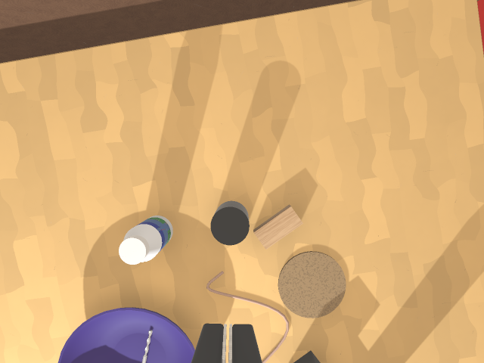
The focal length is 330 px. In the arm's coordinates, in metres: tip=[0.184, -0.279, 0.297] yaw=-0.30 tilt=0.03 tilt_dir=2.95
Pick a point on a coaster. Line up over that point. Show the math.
Coaster: pixel (311, 284)
Where the gripper would land: (238, 220)
Error right in the image ≈ 0.107 m
Error up in the image ≈ -0.099 m
Image right, in the arm's axes = (cos(yaw), sin(yaw)) = (cos(-0.30), sin(-0.30)) = (0.955, -0.296)
Image up, in the arm's axes = (-sin(yaw), cos(yaw)) = (0.296, 0.955)
Move = error right * image right + error up * image up = 0.107 * (0.955, -0.296) + (-0.099) * (0.296, 0.955) = (0.073, -0.126) m
Goal = tip + move = (0.184, -0.279) + (0.073, -0.126) = (0.257, -0.405) m
Distance to move = sqrt(0.073^2 + (-0.126)^2) = 0.146 m
Lined up before the move (within 0.02 m)? 0.146 >= 0.02, so no
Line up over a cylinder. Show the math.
Cylinder: pixel (230, 223)
Where the gripper would land: (238, 220)
Error right in the image ≈ -0.009 m
Error up in the image ≈ -0.004 m
Image right, in the arm's axes = (cos(yaw), sin(yaw)) = (cos(-0.30), sin(-0.30)) = (0.955, -0.296)
Image up, in the arm's axes = (-sin(yaw), cos(yaw)) = (0.296, 0.955)
Move = error right * image right + error up * image up = -0.009 * (0.955, -0.296) + (-0.004) * (0.296, 0.955) = (-0.010, -0.001) m
Goal = tip + move = (0.184, -0.279) + (-0.010, -0.001) = (0.174, -0.280) m
Distance to move = sqrt((-0.010)^2 + (-0.001)^2) = 0.010 m
Lined up before the move (within 0.02 m)? 0.010 < 0.02, so yes
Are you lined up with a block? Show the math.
Block: pixel (277, 227)
Where the gripper would land: (238, 220)
Error right in the image ≈ 0.054 m
Error up in the image ≈ -0.015 m
Image right, in the arm's axes = (cos(yaw), sin(yaw)) = (cos(-0.30), sin(-0.30)) = (0.955, -0.296)
Image up, in the arm's axes = (-sin(yaw), cos(yaw)) = (0.296, 0.955)
Move = error right * image right + error up * image up = 0.054 * (0.955, -0.296) + (-0.015) * (0.296, 0.955) = (0.047, -0.030) m
Goal = tip + move = (0.184, -0.279) + (0.047, -0.030) = (0.231, -0.309) m
Distance to move = sqrt(0.047^2 + (-0.030)^2) = 0.056 m
Lined up (within 0.02 m)? 0.056 >= 0.02, so no
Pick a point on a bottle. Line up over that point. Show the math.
Bottle: pixel (145, 240)
Where the gripper would land: (238, 220)
Error right in the image ≈ -0.103 m
Error up in the image ≈ -0.019 m
Image right, in the arm's axes = (cos(yaw), sin(yaw)) = (cos(-0.30), sin(-0.30)) = (0.955, -0.296)
Image up, in the arm's axes = (-sin(yaw), cos(yaw)) = (0.296, 0.955)
Move = error right * image right + error up * image up = -0.103 * (0.955, -0.296) + (-0.019) * (0.296, 0.955) = (-0.104, 0.012) m
Goal = tip + move = (0.184, -0.279) + (-0.104, 0.012) = (0.080, -0.267) m
Distance to move = sqrt((-0.104)^2 + 0.012^2) = 0.105 m
Lined up before the move (within 0.02 m)? 0.105 >= 0.02, so no
